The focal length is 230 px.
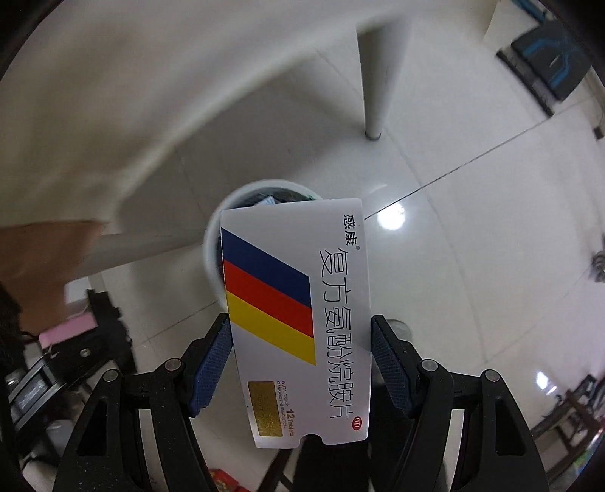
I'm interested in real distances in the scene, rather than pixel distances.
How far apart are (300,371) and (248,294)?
4.8 centimetres

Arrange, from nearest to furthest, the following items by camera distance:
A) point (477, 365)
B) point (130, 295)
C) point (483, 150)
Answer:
point (483, 150) → point (477, 365) → point (130, 295)

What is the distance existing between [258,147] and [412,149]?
0.403 metres

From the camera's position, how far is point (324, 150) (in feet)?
1.754

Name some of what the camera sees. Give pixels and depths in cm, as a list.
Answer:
- white medicine box (299,310): 11.3 cm

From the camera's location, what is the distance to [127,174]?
659 millimetres

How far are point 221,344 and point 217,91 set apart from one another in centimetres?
73.8

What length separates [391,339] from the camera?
0.095m

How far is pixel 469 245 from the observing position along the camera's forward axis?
0.473 meters

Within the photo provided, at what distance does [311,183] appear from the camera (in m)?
0.555

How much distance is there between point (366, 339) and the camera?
0.114m

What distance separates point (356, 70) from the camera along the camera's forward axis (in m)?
0.477

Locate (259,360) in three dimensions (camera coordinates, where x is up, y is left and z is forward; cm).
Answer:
(-5.4, 2.1, 11.3)

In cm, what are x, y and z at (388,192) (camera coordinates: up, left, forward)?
(15.6, -21.1, 51.2)

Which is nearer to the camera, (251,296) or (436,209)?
(251,296)

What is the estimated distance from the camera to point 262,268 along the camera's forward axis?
0.374 feet

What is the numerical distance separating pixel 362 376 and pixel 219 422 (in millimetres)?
958

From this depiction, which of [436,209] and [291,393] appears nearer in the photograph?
[291,393]
